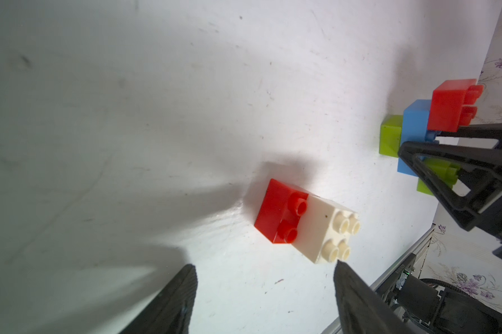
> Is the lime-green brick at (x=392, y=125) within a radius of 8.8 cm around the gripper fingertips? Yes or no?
no
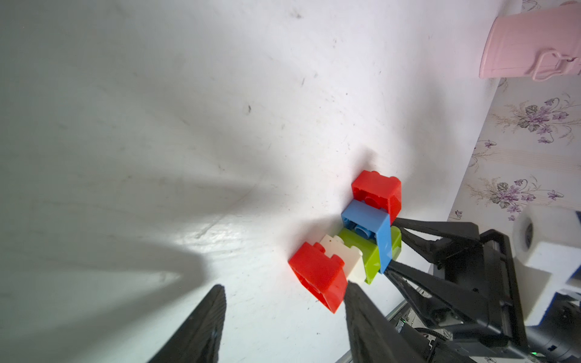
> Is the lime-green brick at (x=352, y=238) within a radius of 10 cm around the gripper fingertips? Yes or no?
yes
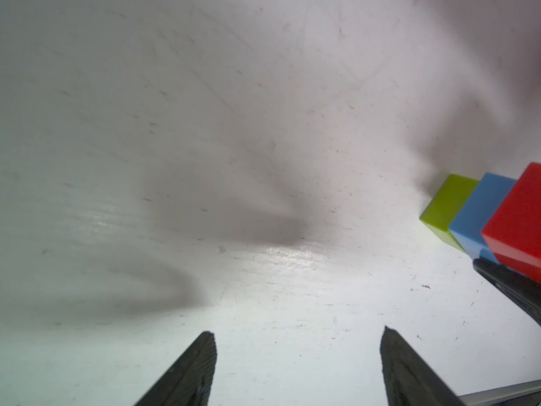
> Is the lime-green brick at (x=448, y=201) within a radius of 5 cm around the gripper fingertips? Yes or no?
no
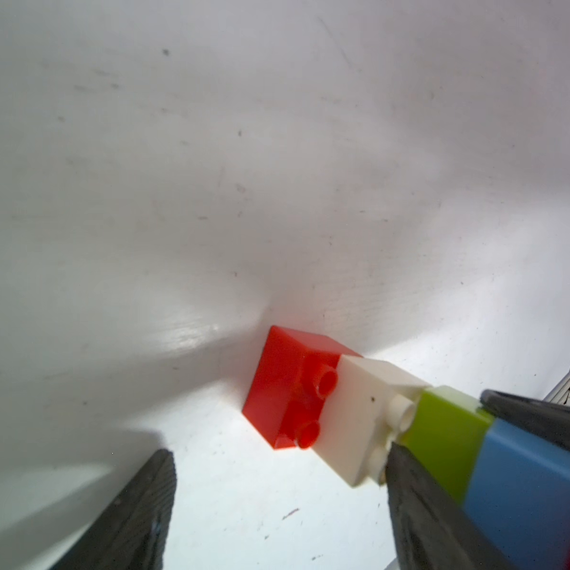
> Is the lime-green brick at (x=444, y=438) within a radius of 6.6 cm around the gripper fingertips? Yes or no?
yes
